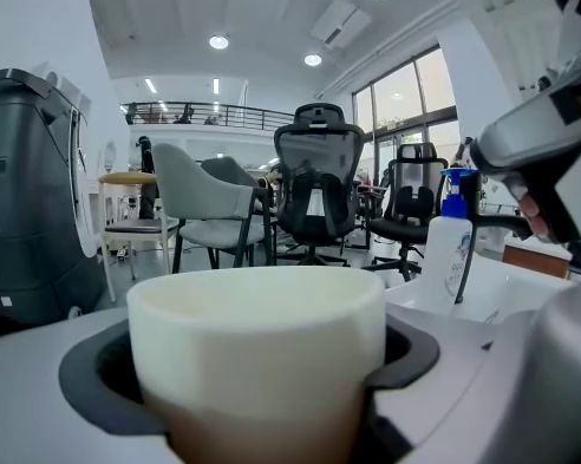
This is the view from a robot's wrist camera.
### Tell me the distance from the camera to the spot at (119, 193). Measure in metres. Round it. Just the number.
2.1

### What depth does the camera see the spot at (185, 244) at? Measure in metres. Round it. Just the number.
1.8

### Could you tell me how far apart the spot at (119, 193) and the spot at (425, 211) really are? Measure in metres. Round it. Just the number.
4.1

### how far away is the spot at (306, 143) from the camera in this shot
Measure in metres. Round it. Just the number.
0.9

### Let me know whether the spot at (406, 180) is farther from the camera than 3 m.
No.

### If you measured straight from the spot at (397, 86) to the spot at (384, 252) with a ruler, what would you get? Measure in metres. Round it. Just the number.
4.7

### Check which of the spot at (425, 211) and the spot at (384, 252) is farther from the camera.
spot at (384, 252)

